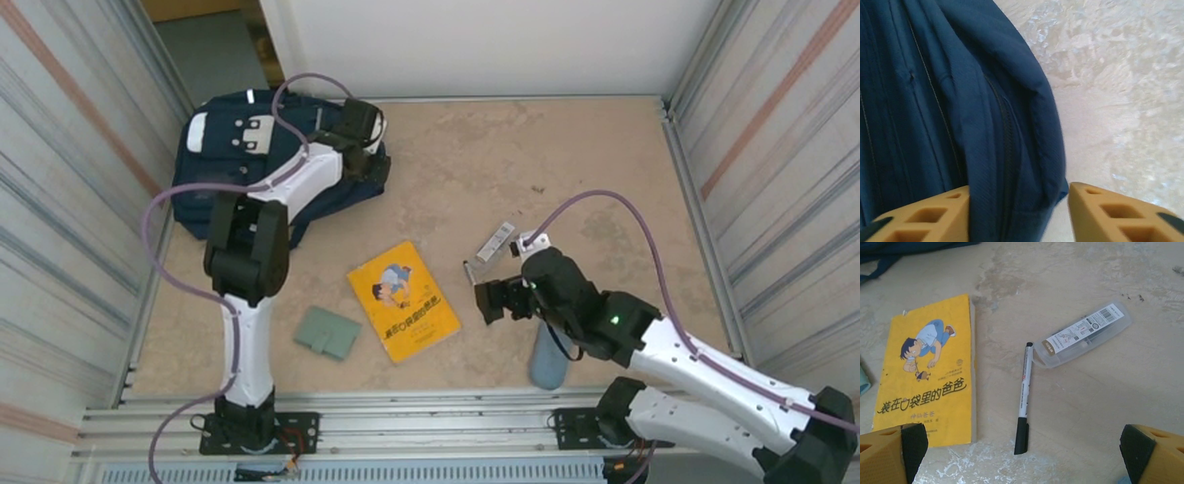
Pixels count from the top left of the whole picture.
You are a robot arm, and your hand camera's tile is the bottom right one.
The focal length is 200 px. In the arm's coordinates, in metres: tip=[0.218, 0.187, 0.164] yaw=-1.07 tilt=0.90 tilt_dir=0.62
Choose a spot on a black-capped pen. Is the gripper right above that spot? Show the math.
Black-capped pen: at (1023, 398)
Going straight down, the gripper lands at: (1043, 443)
Gap right in the image ~ -0.021 m
Gap up in the image ~ 0.053 m
Image right, in the arm's axes = (cos(yaw), sin(yaw)) = (cos(-1.07), sin(-1.07)) = (0.480, -0.877)
Image up, in the arm's axes = (-sin(yaw), cos(yaw)) = (0.877, 0.480)
Move = gap right * image right + gap up * image up = -0.021 * (0.480, -0.877) + 0.053 * (0.877, 0.480) = (0.036, 0.044) m
Target = tip + move = (0.218, 0.187) + (0.036, 0.044) = (0.254, 0.231) m
Distance to move = sqrt(0.036**2 + 0.044**2) = 0.057 m
Lined up (within 0.02 m)? 0.057 >= 0.02, so no
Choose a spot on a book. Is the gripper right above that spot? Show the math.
Book: at (928, 373)
Going straight down, the gripper lands at: (1043, 443)
Gap right in the image ~ -0.152 m
Gap up in the image ~ 0.090 m
Image right, in the arm's axes = (cos(yaw), sin(yaw)) = (cos(-1.07), sin(-1.07)) = (0.480, -0.877)
Image up, in the arm's axes = (-sin(yaw), cos(yaw)) = (0.877, 0.480)
Move = gap right * image right + gap up * image up = -0.152 * (0.480, -0.877) + 0.090 * (0.877, 0.480) = (0.006, 0.177) m
Target = tip + move = (0.218, 0.187) + (0.006, 0.177) = (0.224, 0.364) m
Distance to move = sqrt(0.006**2 + 0.177**2) = 0.177 m
Lined up (within 0.02 m)? 0.177 >= 0.02, so no
